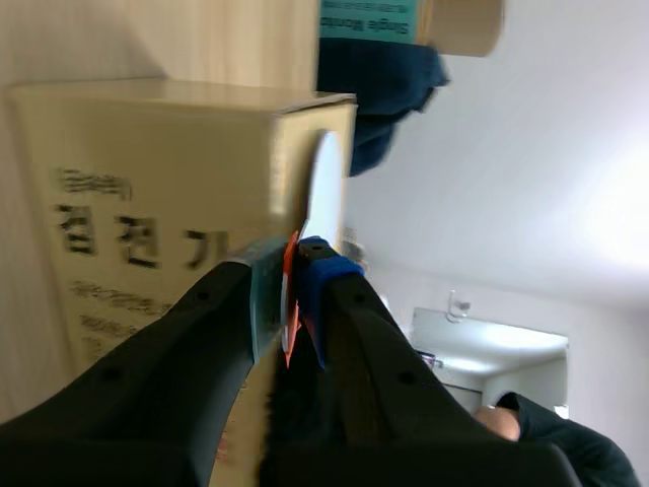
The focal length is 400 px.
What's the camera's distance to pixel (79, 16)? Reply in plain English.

From the viewpoint of this photo, pixel (79, 16) is 15.7 cm away.

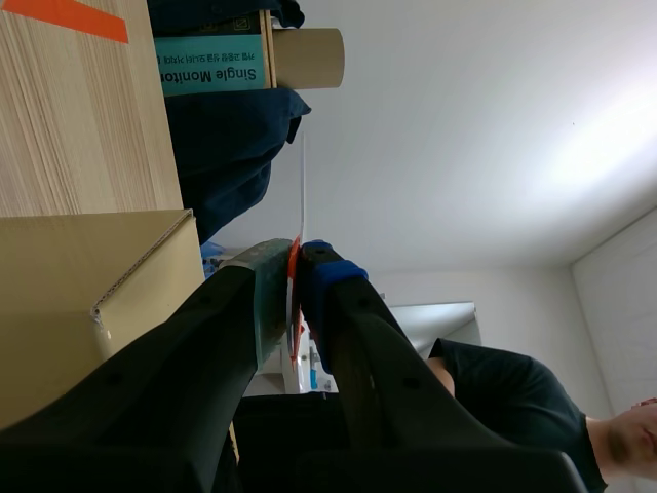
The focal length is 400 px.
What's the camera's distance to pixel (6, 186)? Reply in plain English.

From the viewpoint of this photo, pixel (6, 186) is 21.0 cm away.

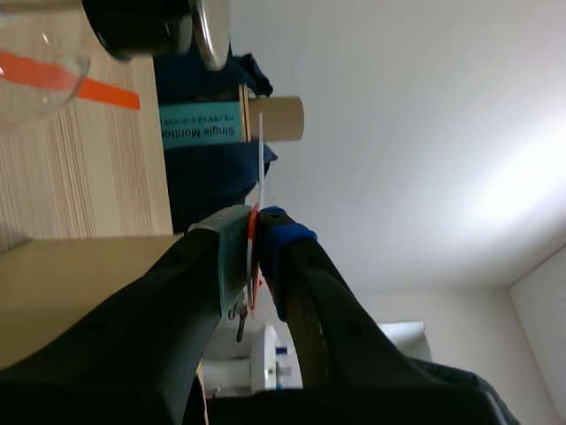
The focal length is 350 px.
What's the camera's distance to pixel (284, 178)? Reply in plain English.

From the viewpoint of this photo, pixel (284, 178) is 135.1 cm away.

